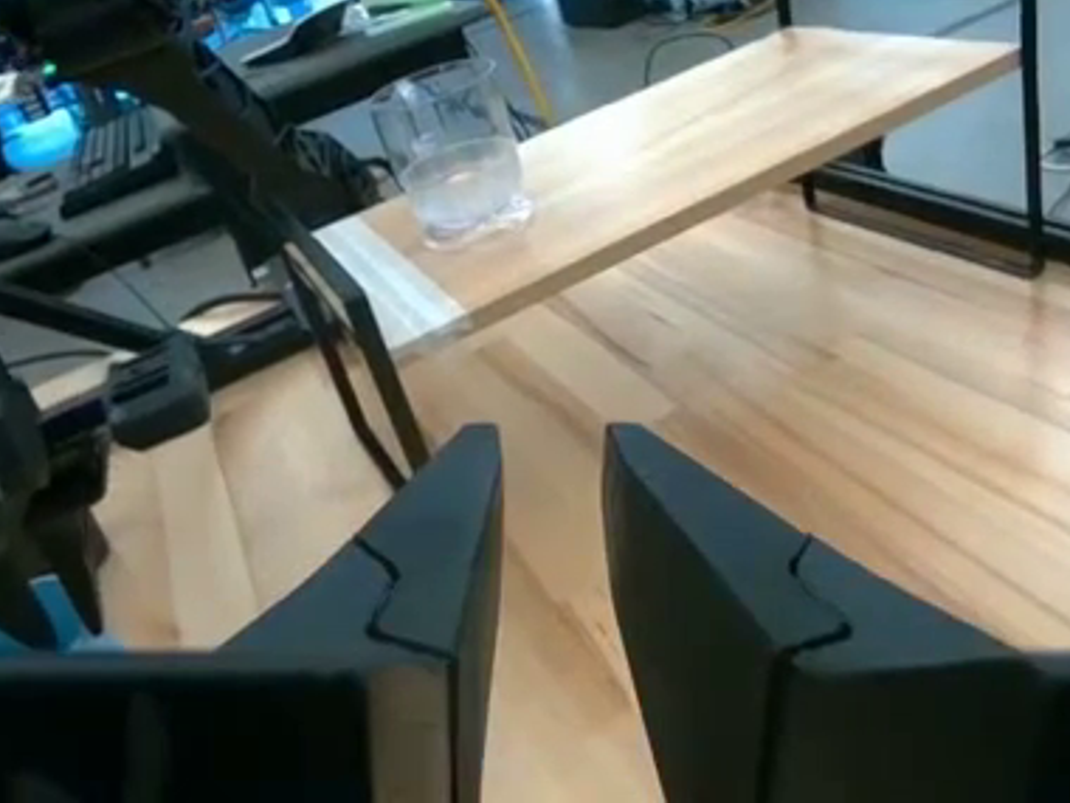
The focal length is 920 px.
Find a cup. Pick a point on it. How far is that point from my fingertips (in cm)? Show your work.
Where the fingertips would meet: pixel (567, 456), depth: about 10.9 cm
Cup: pixel (443, 108), depth: about 48.3 cm
Ahead = object depth - fingertip depth = 48.3 - 10.9 = 37.4 cm
Right of the fingertips: about -2.9 cm
Down from the fingertips: about -12.0 cm
Total distance = sqrt(ahead^2 + right^2 + down^2) = sqrt(37.4^2 + (-2.9)^2 + (-12.0)^2) = 39.4 cm
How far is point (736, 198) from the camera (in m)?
0.470
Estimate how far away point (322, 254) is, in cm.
47.3
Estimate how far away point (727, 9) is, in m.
3.991
